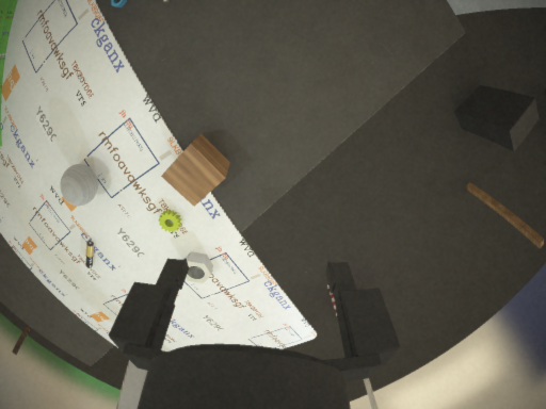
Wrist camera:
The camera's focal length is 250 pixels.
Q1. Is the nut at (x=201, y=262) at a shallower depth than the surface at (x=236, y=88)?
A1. no

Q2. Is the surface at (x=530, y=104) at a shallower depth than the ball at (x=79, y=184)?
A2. no

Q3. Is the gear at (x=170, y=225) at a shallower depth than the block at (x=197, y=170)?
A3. no

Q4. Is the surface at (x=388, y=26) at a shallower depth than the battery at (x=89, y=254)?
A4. yes

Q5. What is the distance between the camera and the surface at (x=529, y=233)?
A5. It's 30.7 in away.

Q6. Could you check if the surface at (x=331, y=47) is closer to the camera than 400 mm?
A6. yes

